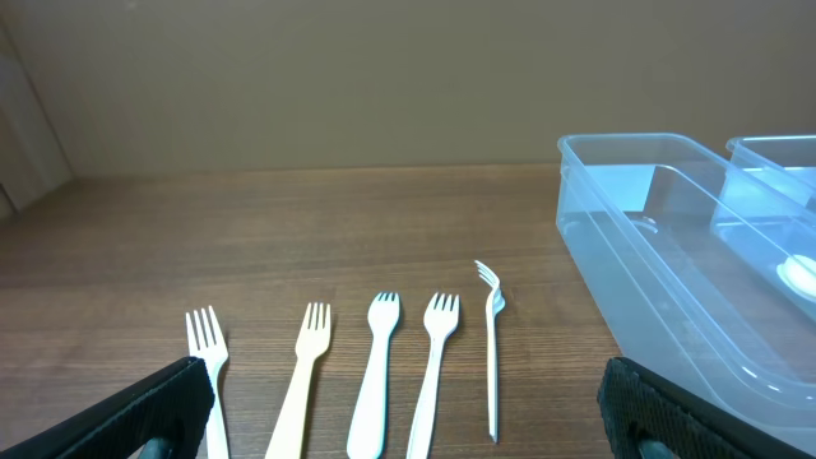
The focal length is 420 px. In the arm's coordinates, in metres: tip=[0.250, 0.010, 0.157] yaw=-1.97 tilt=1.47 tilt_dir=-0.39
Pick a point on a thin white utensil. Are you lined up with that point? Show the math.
Thin white utensil: at (366, 434)
Spot straight below the gripper: below the picture
Gap right in the picture: about -0.031 m
Gap up in the picture: about 0.090 m
Picture right, in the arm's axes = (cos(yaw), sin(yaw)) = (cos(-1.97), sin(-1.97)) = (-0.389, -0.921)
Picture up, in the arm's axes = (-sin(yaw), cos(yaw)) = (0.921, -0.389)
Move = gap right * picture right + gap up * picture up = -0.031 * (-0.389, -0.921) + 0.090 * (0.921, -0.389) = (0.095, -0.006) m
New position = tip + move = (0.250, 0.010) + (0.095, -0.006) = (0.345, 0.004) m
Length of the move = sqrt(0.095^2 + (-0.006)^2) = 0.095 m
Lined up (within 0.02 m)? 0.095 >= 0.02, so no
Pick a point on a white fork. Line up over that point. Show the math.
White fork: at (217, 355)
Spot straight below the gripper: below the picture
Gap right in the picture: about -0.154 m
Gap up in the picture: about 0.156 m
Picture right, in the arm's axes = (cos(yaw), sin(yaw)) = (cos(-1.97), sin(-1.97)) = (-0.389, -0.921)
Picture up, in the arm's axes = (-sin(yaw), cos(yaw)) = (0.921, -0.389)
Move = gap right * picture right + gap up * picture up = -0.154 * (-0.389, -0.921) + 0.156 * (0.921, -0.389) = (0.204, 0.081) m
New position = tip + move = (0.250, 0.010) + (0.204, 0.081) = (0.454, 0.091) m
Length of the move = sqrt(0.204^2 + 0.081^2) = 0.219 m
Already lined up (within 0.02 m)? 0.219 >= 0.02, so no
